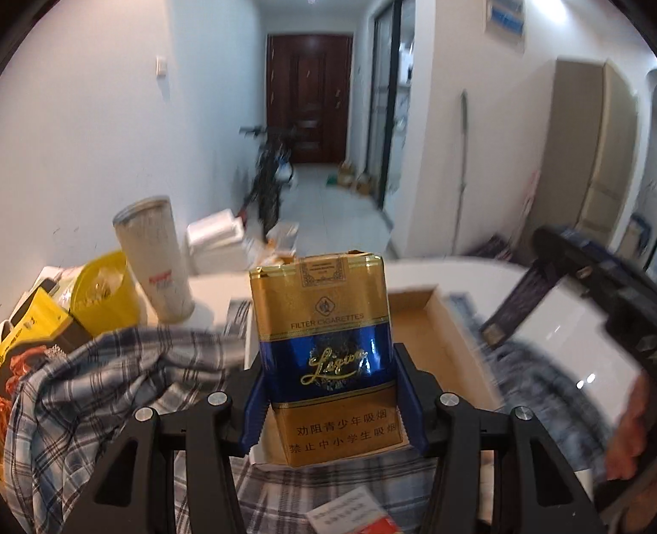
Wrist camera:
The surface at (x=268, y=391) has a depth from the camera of 9 cm.
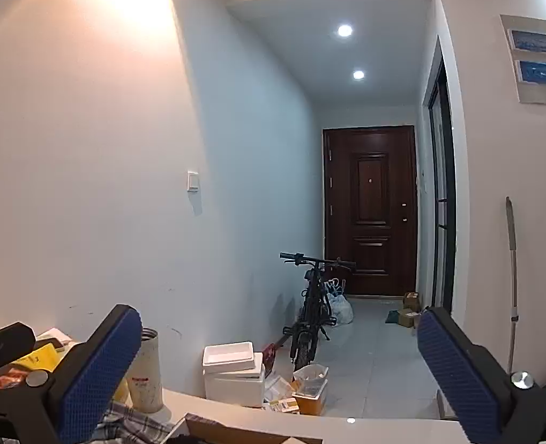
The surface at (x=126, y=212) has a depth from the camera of 112 cm.
